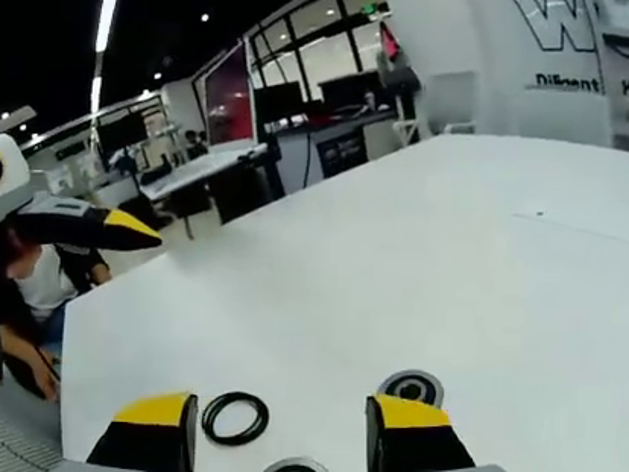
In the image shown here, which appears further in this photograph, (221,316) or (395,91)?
(395,91)

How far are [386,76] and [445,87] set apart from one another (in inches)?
21.19

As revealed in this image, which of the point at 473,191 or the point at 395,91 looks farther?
the point at 395,91

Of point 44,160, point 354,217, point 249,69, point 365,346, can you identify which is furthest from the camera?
point 44,160

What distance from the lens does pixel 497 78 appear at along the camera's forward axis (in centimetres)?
173.4

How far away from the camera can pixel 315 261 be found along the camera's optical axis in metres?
0.389

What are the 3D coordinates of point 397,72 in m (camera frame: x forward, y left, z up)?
(2.213, -0.668, 1.264)

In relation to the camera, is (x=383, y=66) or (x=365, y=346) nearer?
(x=365, y=346)

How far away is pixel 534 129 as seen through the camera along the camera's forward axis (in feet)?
2.971

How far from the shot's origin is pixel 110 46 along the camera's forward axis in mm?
2920

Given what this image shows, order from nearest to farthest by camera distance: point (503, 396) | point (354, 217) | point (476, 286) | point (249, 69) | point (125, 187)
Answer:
point (503, 396) → point (476, 286) → point (354, 217) → point (249, 69) → point (125, 187)

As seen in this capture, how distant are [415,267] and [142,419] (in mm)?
301

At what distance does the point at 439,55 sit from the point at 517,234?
2135 millimetres

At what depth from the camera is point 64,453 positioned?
0.156 m

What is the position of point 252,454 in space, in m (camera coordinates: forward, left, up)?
(0.167, 0.035, -0.138)

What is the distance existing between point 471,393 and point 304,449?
0.113 meters

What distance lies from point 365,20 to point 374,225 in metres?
3.529

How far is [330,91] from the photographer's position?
322.8 centimetres

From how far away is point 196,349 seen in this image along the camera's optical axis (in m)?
0.273

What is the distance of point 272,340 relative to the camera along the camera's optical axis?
269 millimetres

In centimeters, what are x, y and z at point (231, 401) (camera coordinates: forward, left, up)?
(21.1, 5.9, -12.4)

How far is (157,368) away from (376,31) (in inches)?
146.55

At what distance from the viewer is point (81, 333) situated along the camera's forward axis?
0.328m
